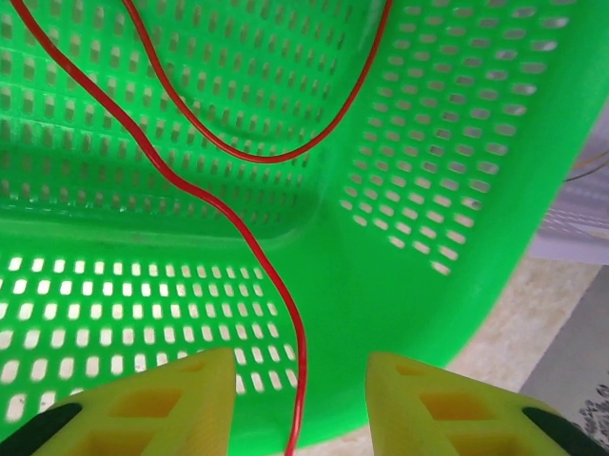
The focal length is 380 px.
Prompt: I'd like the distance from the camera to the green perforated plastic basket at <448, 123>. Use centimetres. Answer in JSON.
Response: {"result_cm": 15.6}

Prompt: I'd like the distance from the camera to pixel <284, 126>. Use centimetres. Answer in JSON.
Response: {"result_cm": 17.9}

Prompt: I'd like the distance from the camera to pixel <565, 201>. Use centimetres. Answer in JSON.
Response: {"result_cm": 30.4}

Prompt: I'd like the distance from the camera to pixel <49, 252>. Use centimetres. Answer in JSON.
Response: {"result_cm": 14.8}

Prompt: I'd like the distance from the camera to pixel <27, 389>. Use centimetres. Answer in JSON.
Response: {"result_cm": 10.6}

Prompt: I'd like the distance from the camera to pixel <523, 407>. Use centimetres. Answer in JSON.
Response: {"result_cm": 6.5}

